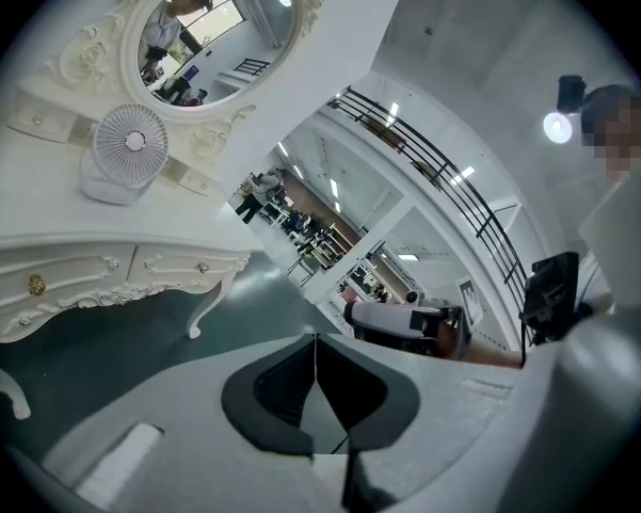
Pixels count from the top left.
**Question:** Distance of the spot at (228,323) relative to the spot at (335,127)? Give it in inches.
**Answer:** Straight line: 147.5 in.

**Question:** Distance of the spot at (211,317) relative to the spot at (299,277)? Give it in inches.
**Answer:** Straight line: 110.8 in.

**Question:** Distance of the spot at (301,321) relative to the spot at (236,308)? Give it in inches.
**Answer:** Straight line: 40.8 in.

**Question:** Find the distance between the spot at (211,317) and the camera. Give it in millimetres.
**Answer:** About 1008 mm from the camera.

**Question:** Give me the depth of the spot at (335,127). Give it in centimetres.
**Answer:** Estimated at 278.8 cm.

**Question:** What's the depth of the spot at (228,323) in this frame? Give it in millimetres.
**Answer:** It's 1106 mm away.

